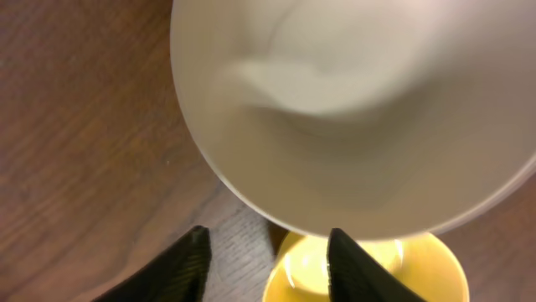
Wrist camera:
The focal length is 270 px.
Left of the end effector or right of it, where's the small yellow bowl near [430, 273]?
right
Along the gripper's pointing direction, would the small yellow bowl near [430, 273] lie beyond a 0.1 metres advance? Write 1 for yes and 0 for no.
0
